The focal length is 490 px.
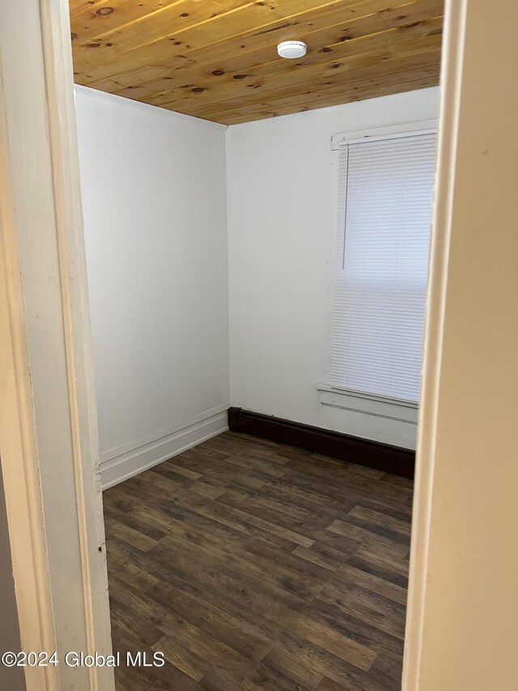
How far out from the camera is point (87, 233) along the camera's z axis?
278cm

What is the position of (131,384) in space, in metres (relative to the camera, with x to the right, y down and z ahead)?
(-0.82, 0.25, 3.13)

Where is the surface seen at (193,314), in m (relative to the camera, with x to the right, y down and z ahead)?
(-0.48, -0.22, 3.52)

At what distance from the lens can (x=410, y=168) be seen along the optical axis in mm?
2863

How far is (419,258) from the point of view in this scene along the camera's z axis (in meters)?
2.91

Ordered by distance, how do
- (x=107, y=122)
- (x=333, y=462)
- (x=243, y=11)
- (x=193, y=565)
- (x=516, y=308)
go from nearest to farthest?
1. (x=516, y=308)
2. (x=243, y=11)
3. (x=193, y=565)
4. (x=107, y=122)
5. (x=333, y=462)

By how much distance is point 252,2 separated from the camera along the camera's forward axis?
1661 millimetres

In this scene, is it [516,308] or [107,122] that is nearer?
[516,308]

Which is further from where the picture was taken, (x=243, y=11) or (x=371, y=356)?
(x=371, y=356)

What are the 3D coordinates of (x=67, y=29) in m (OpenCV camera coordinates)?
(-0.35, -0.57, 0.88)

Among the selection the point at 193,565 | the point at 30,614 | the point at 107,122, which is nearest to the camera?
the point at 30,614

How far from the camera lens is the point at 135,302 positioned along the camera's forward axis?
309cm

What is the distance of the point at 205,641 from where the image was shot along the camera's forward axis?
187cm

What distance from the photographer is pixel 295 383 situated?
3.59 m

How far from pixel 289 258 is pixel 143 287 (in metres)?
1.04

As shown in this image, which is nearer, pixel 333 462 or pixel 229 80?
pixel 229 80

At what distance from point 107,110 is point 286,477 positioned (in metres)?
2.47

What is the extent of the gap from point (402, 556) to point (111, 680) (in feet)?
5.47

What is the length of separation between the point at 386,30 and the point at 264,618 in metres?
2.41

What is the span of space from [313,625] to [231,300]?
2420 millimetres

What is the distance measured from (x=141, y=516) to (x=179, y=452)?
0.82m

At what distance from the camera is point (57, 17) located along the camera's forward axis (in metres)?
0.84

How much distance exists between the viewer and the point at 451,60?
42 centimetres
